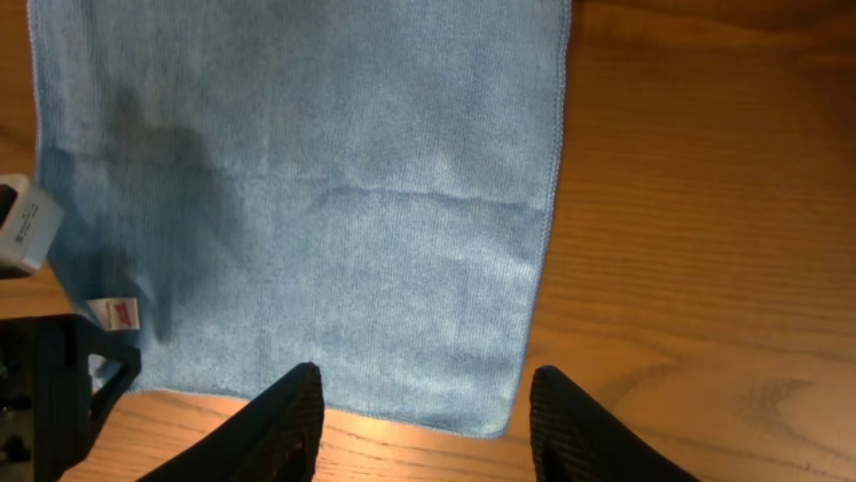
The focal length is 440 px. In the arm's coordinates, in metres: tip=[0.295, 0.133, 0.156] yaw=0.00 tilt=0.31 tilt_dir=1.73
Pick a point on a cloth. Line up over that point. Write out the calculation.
Cloth: at (298, 146)
Spot straight below the gripper: (439, 262)
Error right in the picture ~ -0.084 m
Error up in the picture ~ 0.068 m
Picture right, in the arm's axes = (cos(yaw), sin(yaw)) = (cos(0.00), sin(0.00)) = (1.000, 0.000)
Picture up, in the arm's axes = (-sin(yaw), cos(yaw)) = (0.000, 1.000)
Move = error right * picture right + error up * picture up = -0.084 * (1.000, 0.000) + 0.068 * (0.000, 1.000) = (-0.084, 0.068) m
New position = tip + move = (0.295, 0.133) + (-0.084, 0.068) = (0.211, 0.201) m
Distance to move = sqrt((-0.084)**2 + 0.068**2) = 0.108 m
Lined up already (within 0.02 m)? 0.108 >= 0.02, so no
